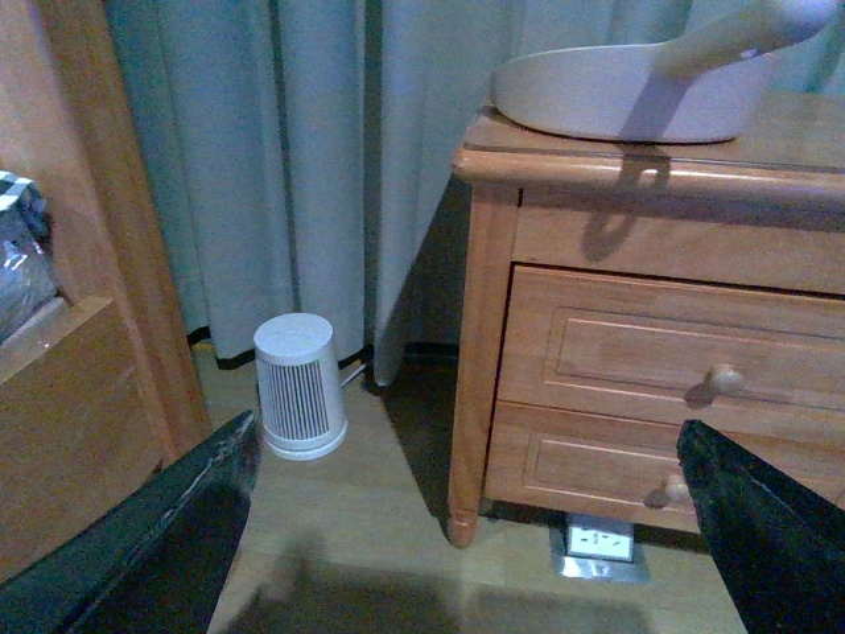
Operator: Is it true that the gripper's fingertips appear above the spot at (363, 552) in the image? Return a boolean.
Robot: True
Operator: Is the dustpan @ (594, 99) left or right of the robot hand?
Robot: Right
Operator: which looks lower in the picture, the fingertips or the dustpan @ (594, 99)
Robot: The fingertips
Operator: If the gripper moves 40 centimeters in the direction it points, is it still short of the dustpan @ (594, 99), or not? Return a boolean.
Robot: False
